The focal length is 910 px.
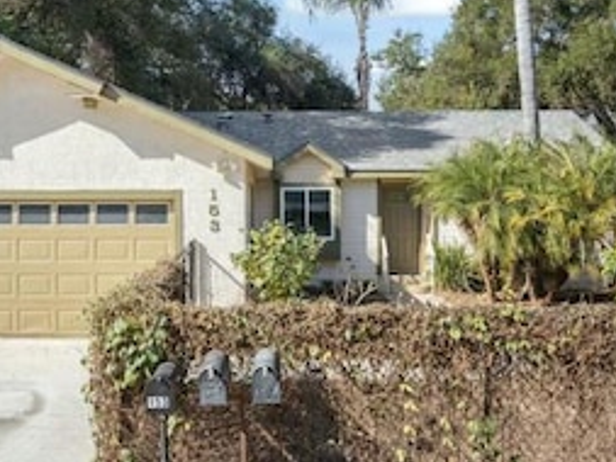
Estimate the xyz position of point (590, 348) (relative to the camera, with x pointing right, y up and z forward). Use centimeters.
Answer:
(157, -66, 524)

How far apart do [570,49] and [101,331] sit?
99.9 feet

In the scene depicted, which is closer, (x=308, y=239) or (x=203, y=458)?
(x=203, y=458)

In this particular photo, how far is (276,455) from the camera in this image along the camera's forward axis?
5.34 m

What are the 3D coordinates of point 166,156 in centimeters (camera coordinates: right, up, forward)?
(-210, 110, 1334)

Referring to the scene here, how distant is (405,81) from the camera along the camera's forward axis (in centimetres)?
4788

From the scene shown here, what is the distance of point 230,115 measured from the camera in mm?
21966

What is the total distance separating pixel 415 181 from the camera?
1841 centimetres

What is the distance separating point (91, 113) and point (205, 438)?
28.7 feet

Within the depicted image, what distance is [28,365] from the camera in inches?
434

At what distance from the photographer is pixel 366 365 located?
17.3ft

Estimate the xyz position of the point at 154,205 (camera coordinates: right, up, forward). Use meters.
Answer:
(-2.29, 0.38, 13.37)

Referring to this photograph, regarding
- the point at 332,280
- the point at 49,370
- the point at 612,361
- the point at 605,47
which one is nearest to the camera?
the point at 612,361

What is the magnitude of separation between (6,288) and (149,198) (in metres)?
2.46

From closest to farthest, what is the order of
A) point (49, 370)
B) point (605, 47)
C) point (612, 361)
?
point (612, 361)
point (49, 370)
point (605, 47)

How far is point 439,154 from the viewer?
19.2 m

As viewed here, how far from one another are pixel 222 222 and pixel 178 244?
73 cm

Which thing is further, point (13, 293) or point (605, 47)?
point (605, 47)

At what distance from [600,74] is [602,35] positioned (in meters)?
1.34

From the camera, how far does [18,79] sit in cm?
1298

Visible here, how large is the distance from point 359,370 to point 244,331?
69 cm

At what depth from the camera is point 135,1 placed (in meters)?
21.7

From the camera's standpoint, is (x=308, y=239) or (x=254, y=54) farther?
(x=254, y=54)
